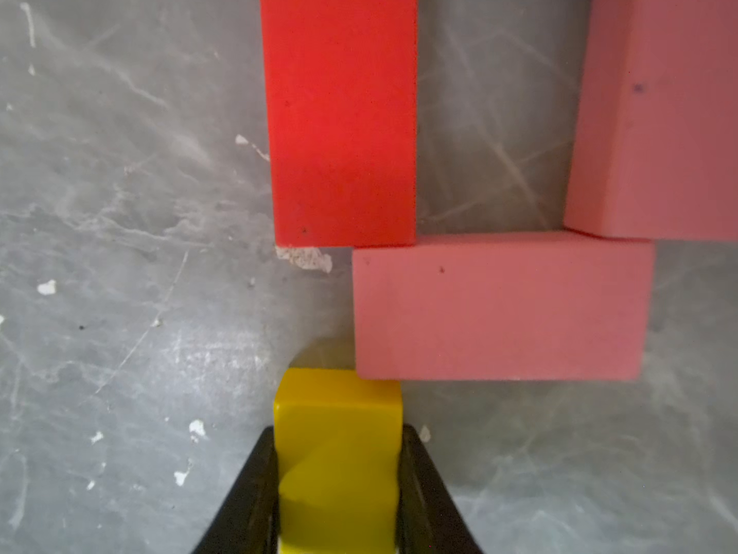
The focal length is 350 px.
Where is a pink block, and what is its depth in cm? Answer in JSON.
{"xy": [500, 305], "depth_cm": 7.3}
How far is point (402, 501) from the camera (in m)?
0.080
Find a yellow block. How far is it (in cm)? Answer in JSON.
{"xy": [337, 404], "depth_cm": 7.9}
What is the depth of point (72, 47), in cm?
8.2
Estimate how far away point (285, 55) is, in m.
0.066
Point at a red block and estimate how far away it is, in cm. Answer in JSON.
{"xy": [340, 92], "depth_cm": 6.6}
